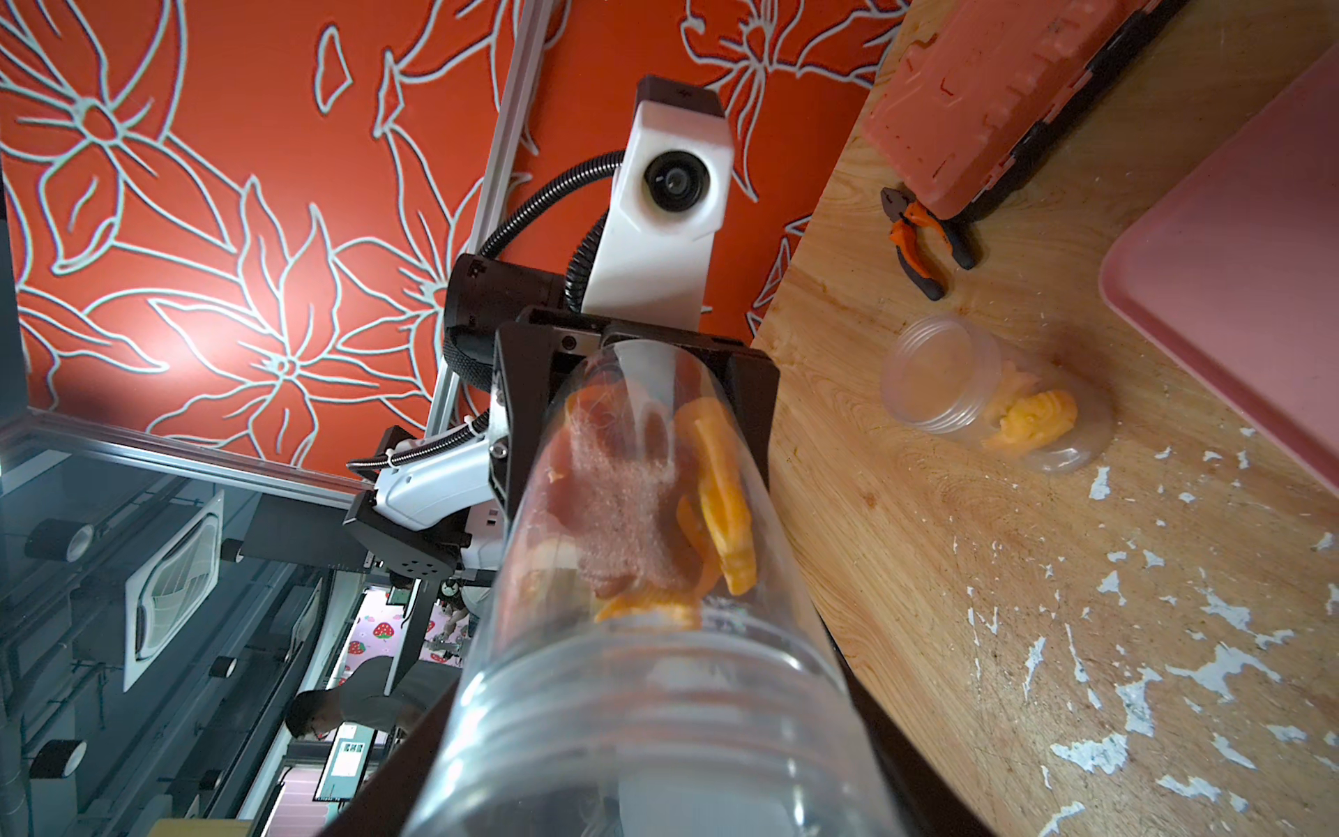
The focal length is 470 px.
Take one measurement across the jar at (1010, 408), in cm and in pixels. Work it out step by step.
Actual size ~ 14.0 cm
Endpoints: (891, 351), (1099, 451)
Size in the image = sqrt((1099 - 891)**2 + (451 - 351)**2) = 231 px
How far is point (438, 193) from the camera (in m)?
0.61
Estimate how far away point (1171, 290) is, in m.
0.27
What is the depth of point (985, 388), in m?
0.25
